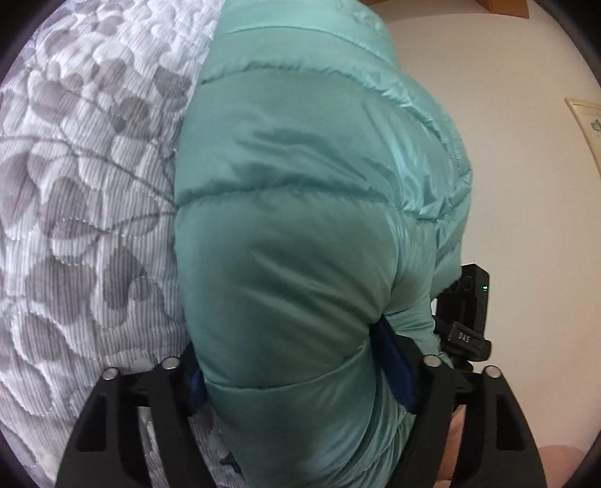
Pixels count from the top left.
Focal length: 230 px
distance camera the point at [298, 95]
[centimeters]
6.6 centimeters
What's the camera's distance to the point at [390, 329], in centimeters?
9.3 centimeters
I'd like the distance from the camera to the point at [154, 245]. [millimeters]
82 millimeters
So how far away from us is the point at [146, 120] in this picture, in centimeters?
7.4 centimeters
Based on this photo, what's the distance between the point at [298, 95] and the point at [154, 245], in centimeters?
8.1 centimeters
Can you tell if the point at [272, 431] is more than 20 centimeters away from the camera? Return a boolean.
false
